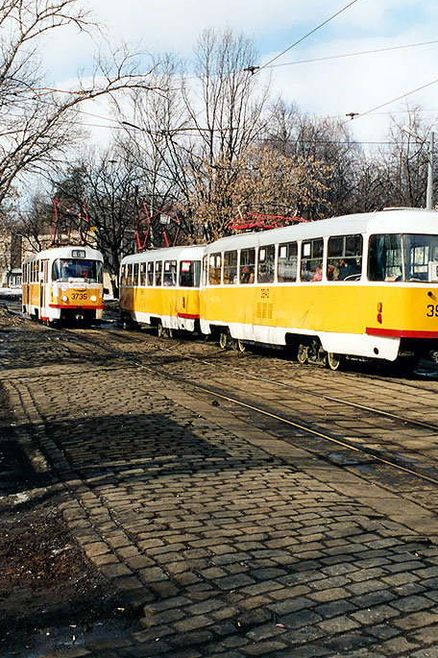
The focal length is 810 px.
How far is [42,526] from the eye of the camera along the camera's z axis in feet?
19.2

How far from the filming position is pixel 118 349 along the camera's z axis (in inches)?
863

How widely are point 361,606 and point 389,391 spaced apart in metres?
9.12

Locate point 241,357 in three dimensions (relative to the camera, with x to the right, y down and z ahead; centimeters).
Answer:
(55, 70, 1970)

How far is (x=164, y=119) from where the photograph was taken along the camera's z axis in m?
39.1

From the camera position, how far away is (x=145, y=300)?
3038 cm

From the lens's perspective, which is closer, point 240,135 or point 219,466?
point 219,466

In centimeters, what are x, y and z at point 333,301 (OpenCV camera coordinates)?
(218, -53, 1543)

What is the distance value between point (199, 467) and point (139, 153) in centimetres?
3688

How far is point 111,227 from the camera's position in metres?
54.9

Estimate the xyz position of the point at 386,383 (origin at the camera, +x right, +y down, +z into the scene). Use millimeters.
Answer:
(2935, 958, 14198)

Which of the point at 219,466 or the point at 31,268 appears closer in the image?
the point at 219,466

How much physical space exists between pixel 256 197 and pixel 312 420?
2829cm

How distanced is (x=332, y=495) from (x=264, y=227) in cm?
1506

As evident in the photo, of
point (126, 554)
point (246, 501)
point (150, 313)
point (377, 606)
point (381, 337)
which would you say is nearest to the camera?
point (377, 606)

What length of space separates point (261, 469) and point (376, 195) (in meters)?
52.7

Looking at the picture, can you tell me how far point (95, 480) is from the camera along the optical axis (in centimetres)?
694

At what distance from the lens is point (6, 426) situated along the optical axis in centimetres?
965

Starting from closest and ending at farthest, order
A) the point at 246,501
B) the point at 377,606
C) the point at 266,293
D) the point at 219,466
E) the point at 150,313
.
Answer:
the point at 377,606 < the point at 246,501 < the point at 219,466 < the point at 266,293 < the point at 150,313

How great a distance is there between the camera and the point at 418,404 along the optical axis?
11520 millimetres

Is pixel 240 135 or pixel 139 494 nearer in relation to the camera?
pixel 139 494

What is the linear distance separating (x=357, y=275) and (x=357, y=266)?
0.53 feet

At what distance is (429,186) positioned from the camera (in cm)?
2613
